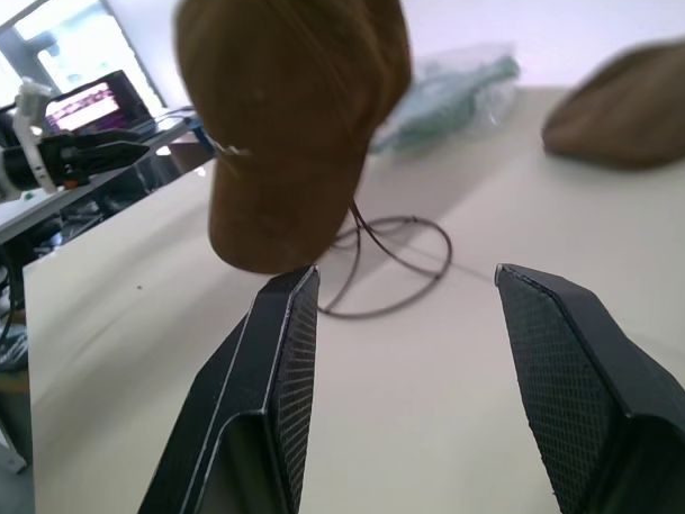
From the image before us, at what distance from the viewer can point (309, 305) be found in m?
0.089

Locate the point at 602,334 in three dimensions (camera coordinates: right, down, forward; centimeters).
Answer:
(3.9, 1.2, 6.7)

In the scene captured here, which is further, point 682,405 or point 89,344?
point 89,344

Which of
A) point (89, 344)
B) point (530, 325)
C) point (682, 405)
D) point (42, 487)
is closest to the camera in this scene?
point (682, 405)

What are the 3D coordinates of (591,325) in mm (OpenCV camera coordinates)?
(39, 11, 69)

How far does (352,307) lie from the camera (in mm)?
431

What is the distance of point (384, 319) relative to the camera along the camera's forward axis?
40.4 cm

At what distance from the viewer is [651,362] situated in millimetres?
64

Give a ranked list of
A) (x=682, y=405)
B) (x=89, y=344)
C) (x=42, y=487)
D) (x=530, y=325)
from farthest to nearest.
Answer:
(x=89, y=344) > (x=42, y=487) > (x=530, y=325) > (x=682, y=405)

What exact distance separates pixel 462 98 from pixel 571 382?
1.951 feet

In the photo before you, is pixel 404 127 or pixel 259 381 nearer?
pixel 259 381

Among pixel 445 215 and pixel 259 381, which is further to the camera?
pixel 445 215

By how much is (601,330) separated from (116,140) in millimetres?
524

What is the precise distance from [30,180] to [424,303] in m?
0.420

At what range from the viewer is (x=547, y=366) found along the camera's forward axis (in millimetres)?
76

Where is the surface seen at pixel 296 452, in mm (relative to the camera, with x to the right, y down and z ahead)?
(-7, 31, 71)

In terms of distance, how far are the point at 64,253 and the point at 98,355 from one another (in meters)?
0.413

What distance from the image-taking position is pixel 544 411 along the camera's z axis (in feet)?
0.252

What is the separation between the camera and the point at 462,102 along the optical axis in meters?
0.608

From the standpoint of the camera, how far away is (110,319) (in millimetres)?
573

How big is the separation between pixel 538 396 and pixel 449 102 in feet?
1.907

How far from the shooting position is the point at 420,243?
1.559 ft

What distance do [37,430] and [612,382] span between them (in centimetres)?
54.7
